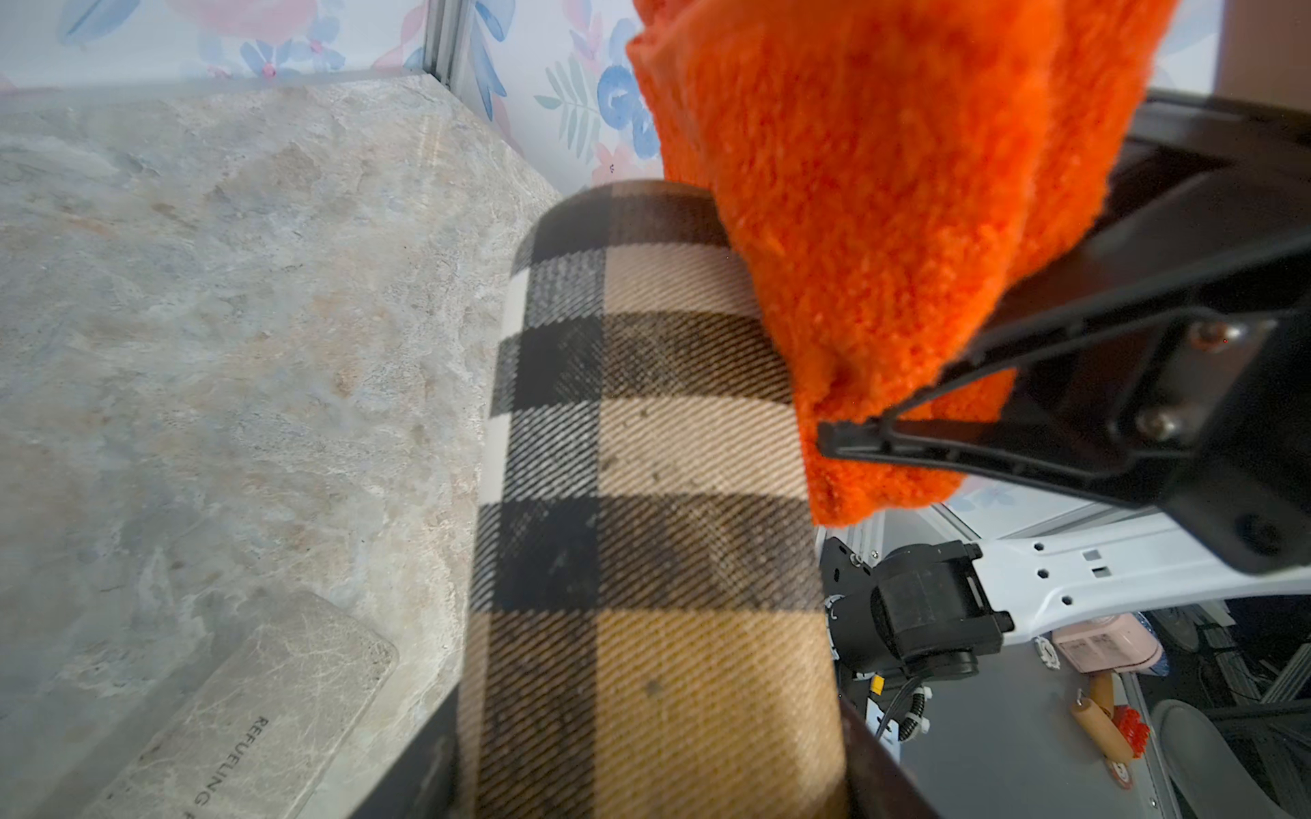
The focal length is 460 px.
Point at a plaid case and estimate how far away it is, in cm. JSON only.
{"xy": [608, 738], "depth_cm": 5.8}
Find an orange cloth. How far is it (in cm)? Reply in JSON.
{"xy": [898, 138], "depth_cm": 5.3}
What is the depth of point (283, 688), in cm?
21.8
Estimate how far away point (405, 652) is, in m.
0.277
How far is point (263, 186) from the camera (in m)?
0.394
